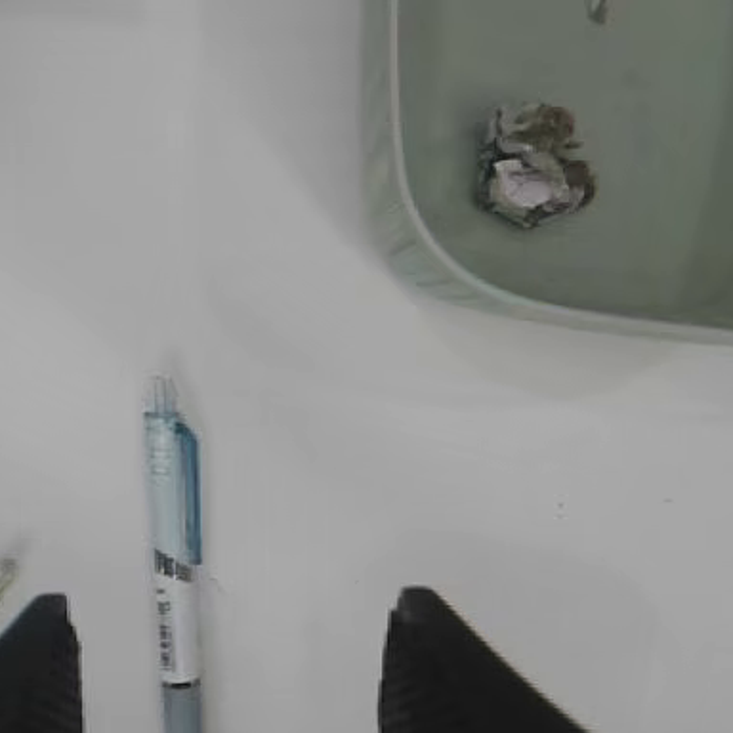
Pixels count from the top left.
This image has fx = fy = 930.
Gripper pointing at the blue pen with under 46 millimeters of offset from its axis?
no
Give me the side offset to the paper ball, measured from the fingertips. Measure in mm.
right: 91
